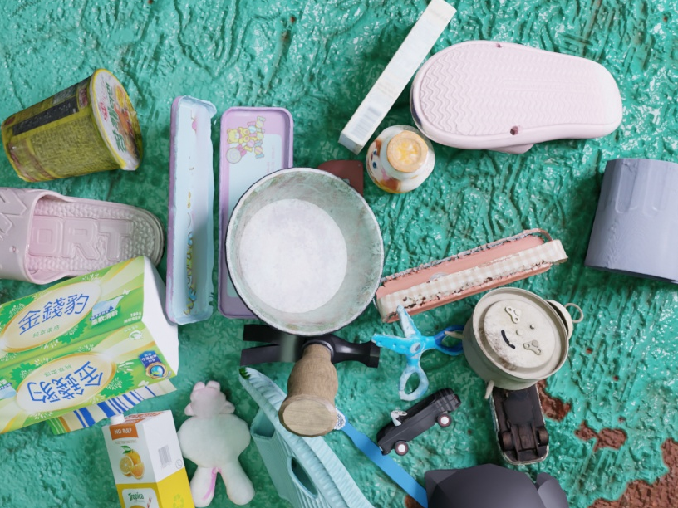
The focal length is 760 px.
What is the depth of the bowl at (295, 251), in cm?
71.7
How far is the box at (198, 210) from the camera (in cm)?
74.2
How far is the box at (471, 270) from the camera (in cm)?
73.0
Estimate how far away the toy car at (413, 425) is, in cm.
74.9
